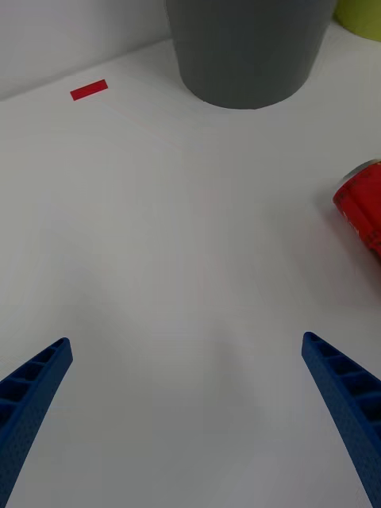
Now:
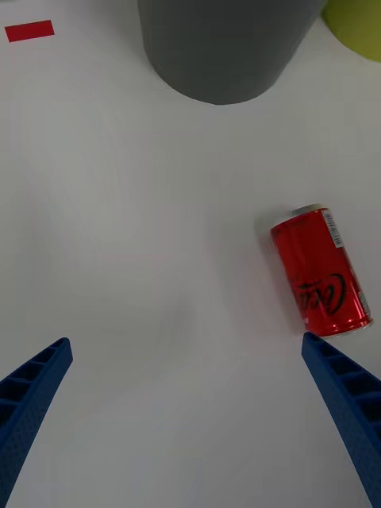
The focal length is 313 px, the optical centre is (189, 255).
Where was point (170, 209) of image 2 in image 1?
[227, 202]
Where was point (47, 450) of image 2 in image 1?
[135, 450]
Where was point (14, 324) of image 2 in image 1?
[93, 323]
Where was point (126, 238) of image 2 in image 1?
[189, 232]
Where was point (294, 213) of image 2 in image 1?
[353, 172]
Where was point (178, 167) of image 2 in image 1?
[228, 165]
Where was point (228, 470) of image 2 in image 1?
[344, 467]
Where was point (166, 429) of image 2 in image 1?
[260, 420]
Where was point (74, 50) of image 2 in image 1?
[124, 95]
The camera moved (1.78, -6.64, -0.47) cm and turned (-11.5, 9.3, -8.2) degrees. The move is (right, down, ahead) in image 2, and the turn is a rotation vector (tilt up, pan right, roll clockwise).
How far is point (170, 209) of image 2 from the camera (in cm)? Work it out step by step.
In image 1: (227, 202)
Lens distortion: small
Corrected for the turn = (227, 202) rotated by (11.5, -9.3, 8.2) degrees = (189, 138)
Shift in y = 138 - 209 = -71 px
Pixels from centre = 138 - 255 = -117 px
Depth = (focal length * move down - pixels from centre * move ahead) / shift = (313 * (-6.64) - (-117) * (-0.47)) / (-71) = (-2078.32 - 54.99) / (-71) = -2133.31 / (-71) = 30.0 cm
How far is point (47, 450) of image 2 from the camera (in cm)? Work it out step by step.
In image 1: (135, 450)
Lens distortion: small
Corrected for the turn = (135, 450) rotated by (11.5, -9.3, 8.2) degrees = (66, 366)
Shift in y = 366 - 450 = -84 px
Pixels from centre = 366 - 255 = 111 px
Depth = (focal length * move down - pixels from centre * move ahead) / shift = (313 * (-6.64) - 111 * (-0.47)) / (-84) = (-2078.32 - (-52.17)) / (-84) = -2026.15 / (-84) = 24.1 cm
